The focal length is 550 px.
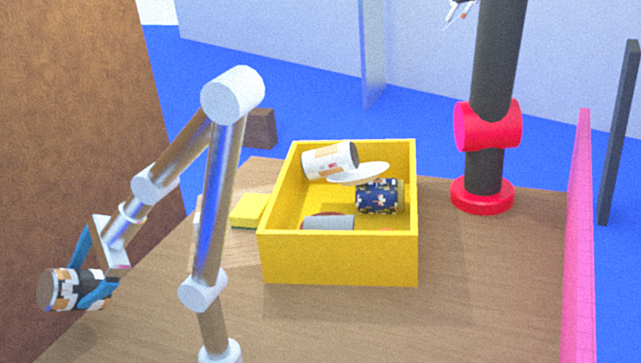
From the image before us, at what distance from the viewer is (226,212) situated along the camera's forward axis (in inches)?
28.95

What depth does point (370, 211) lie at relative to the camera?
125.0cm

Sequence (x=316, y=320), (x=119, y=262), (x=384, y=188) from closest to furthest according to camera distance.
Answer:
(x=119, y=262) < (x=316, y=320) < (x=384, y=188)

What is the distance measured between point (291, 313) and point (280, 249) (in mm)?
122

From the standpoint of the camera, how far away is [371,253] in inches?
40.59

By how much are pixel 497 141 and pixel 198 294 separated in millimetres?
705

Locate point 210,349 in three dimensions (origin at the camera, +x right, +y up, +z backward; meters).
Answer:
(-0.174, -0.267, -0.879)

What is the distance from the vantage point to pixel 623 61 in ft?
7.30

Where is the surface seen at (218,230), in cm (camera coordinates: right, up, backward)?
(-13.7, -6.6, -74.7)

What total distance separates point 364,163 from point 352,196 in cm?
9.0

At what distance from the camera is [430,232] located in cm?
120.6

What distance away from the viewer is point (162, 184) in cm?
84.5

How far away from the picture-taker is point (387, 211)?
4.080 ft

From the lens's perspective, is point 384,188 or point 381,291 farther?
point 384,188

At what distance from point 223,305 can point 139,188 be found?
309 millimetres

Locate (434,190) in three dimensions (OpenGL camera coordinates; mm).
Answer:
(279, -21, -1357)

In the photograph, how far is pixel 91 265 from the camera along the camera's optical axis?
147.5 cm

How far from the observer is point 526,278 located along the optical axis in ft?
3.46

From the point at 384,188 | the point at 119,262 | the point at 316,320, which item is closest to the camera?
the point at 119,262

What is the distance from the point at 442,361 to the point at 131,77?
112.0 cm

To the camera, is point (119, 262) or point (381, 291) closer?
point (119, 262)

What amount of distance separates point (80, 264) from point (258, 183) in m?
0.55

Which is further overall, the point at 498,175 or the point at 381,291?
the point at 498,175
